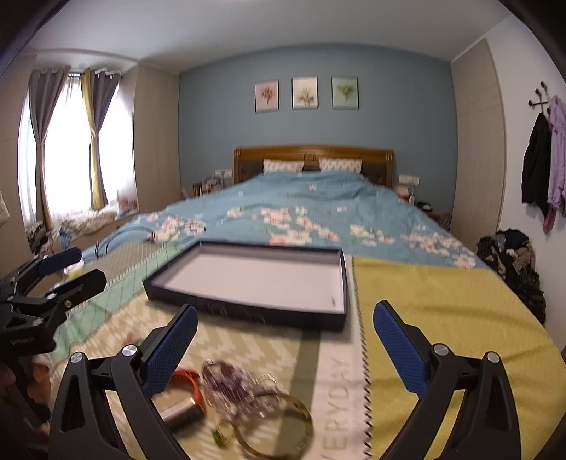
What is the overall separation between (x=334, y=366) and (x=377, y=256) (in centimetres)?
48.6

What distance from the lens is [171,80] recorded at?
208.6 centimetres

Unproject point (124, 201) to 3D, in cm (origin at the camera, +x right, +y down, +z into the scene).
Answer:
(-197.0, -53.7, 211.8)

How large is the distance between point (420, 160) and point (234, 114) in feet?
7.47

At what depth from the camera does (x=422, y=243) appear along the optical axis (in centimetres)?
71.6

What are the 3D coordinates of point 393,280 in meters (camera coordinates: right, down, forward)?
(0.187, 0.061, 0.337)

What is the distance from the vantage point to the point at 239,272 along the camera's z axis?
0.38 meters

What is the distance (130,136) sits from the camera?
182.1 cm

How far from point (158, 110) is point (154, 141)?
1.466ft

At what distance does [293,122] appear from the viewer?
2182 millimetres

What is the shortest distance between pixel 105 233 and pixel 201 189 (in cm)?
127.7

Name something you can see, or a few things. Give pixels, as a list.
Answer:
- purple beaded bracelet [230, 384]
- gold bangle [274, 423]

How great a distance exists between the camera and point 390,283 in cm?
33.1

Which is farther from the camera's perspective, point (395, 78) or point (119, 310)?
point (395, 78)

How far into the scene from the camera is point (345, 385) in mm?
169

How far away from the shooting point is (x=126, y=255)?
437mm

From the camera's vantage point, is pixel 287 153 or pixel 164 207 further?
pixel 164 207

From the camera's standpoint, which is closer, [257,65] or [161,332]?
[161,332]
